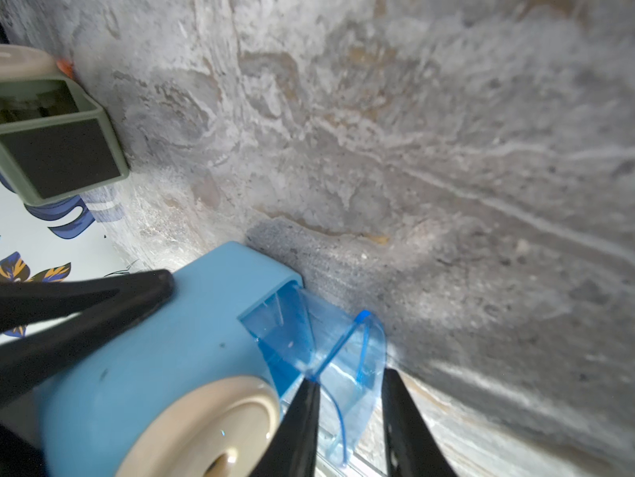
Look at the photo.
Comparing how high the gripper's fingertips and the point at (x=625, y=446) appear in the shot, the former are higher.
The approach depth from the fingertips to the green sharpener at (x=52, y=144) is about 10.0 centimetres.
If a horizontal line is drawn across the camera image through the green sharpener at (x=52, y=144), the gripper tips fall below it.
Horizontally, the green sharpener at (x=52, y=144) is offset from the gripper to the left.
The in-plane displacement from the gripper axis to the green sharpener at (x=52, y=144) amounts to 18.2 centimetres left and 6.1 centimetres up.
